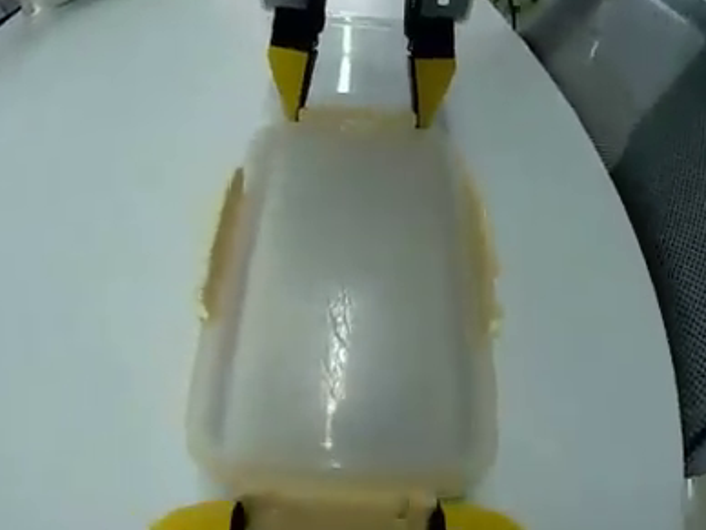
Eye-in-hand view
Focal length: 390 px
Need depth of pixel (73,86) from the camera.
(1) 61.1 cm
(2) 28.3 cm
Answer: 2
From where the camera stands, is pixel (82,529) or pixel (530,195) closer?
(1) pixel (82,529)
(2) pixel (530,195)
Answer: 1
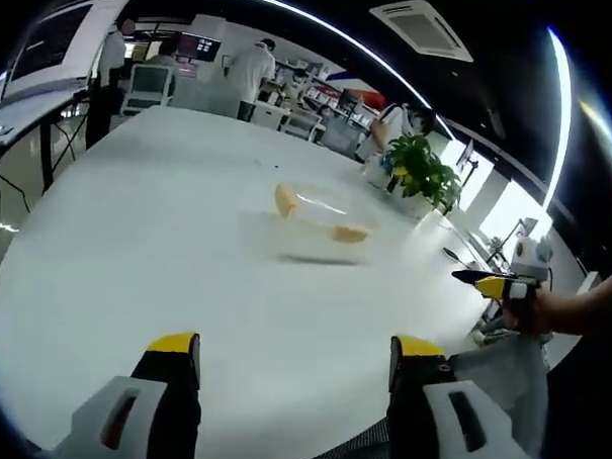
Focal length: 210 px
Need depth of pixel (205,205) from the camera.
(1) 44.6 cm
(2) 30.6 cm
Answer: 2
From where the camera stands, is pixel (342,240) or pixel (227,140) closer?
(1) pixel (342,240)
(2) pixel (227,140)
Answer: 1
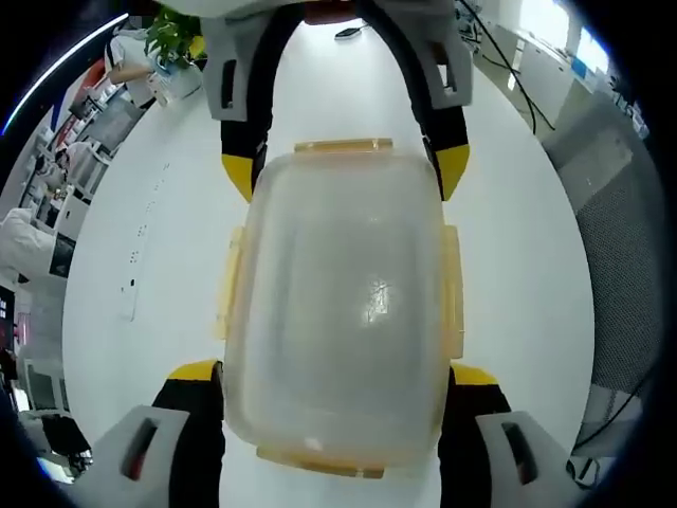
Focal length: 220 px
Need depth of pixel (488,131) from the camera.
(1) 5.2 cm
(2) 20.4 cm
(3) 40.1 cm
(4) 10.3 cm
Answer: 2
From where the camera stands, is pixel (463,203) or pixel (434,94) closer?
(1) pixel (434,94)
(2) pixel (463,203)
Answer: 1
